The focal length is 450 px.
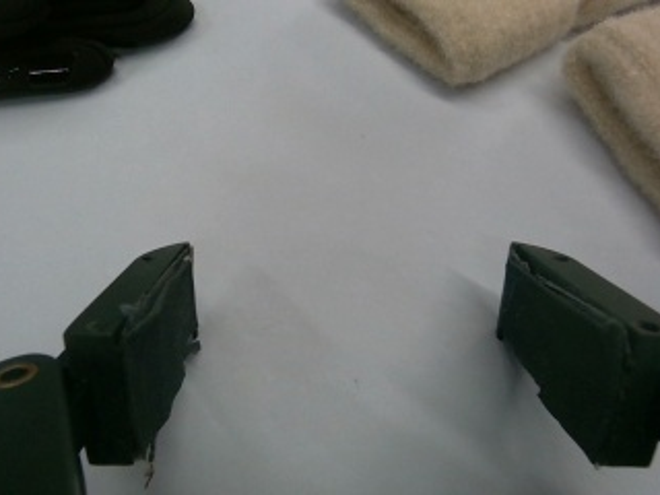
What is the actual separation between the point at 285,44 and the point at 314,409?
12.2 cm

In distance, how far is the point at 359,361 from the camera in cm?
10.5

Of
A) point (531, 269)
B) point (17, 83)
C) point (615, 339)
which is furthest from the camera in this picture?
point (17, 83)

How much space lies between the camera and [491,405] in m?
0.102

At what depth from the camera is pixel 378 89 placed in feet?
0.482

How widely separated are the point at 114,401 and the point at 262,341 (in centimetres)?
4.7

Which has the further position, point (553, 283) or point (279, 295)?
point (279, 295)

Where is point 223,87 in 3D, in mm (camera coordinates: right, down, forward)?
(-35, -53, 146)

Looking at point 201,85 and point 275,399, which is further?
point 201,85

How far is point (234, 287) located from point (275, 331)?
0.016 metres

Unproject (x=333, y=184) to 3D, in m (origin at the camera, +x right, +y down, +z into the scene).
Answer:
(0.001, -0.018, 0.129)

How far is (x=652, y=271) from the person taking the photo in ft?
0.392

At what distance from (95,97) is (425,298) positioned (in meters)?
0.122

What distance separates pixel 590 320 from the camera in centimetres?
6.8

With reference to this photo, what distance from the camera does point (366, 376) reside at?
0.340 feet

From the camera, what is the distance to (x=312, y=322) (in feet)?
0.358

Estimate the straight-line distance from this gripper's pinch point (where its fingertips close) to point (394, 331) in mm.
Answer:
17

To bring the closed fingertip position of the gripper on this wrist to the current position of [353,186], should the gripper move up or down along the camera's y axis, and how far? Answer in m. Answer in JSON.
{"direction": "up", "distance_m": 0.026}

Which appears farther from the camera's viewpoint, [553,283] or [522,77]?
[522,77]

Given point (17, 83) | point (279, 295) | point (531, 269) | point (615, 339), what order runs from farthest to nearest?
point (17, 83)
point (279, 295)
point (531, 269)
point (615, 339)

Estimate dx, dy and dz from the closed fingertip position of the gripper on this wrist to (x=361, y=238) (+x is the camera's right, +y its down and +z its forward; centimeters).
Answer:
(0.5, -1.1, 0.8)

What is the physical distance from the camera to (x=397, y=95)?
14.6cm

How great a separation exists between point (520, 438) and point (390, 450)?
0.094 ft

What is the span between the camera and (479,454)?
9.7 cm

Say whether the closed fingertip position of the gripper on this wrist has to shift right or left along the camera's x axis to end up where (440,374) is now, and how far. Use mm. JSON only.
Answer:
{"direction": "right", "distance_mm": 22}

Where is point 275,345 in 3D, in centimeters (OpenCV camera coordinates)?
(-1.3, 2.3, 10.6)
